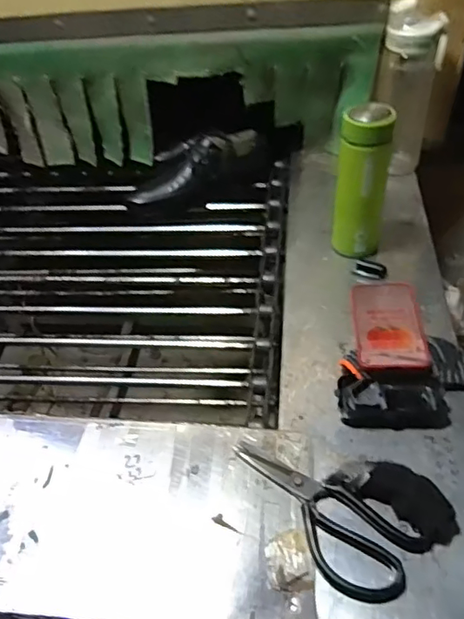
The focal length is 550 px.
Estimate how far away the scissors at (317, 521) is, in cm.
52.0
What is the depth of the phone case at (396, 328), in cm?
66.8
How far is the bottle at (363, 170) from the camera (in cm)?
72.4
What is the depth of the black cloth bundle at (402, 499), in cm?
52.8
